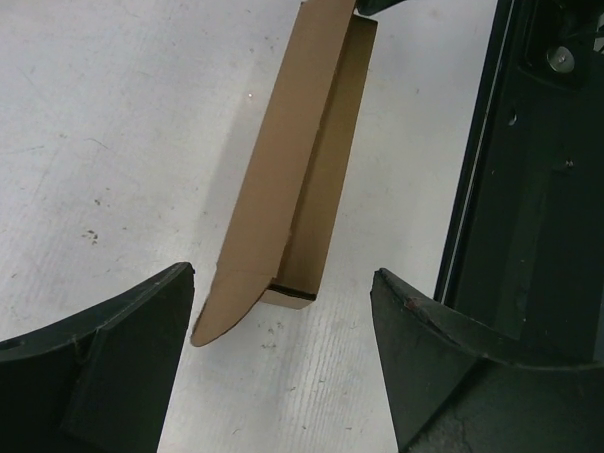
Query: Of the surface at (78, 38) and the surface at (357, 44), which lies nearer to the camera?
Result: the surface at (357, 44)
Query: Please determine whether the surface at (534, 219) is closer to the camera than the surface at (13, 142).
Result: no
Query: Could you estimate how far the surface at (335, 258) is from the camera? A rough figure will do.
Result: approx. 31 centimeters
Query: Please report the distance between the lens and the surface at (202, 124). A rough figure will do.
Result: approx. 31 centimeters
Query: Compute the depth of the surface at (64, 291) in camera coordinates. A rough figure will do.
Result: approx. 27 centimeters
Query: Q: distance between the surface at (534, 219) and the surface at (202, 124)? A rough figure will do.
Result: approx. 30 centimeters
